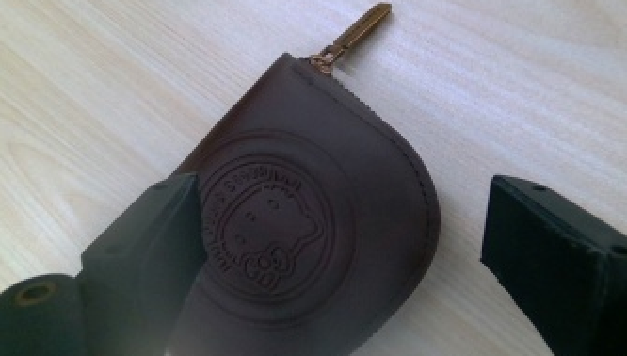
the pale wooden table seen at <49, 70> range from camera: 18.3 centimetres
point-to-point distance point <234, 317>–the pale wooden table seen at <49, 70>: 14.2 centimetres
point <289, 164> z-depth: 13.0 centimetres
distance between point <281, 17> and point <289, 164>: 6.3 centimetres
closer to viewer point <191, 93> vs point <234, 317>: Point <234, 317>
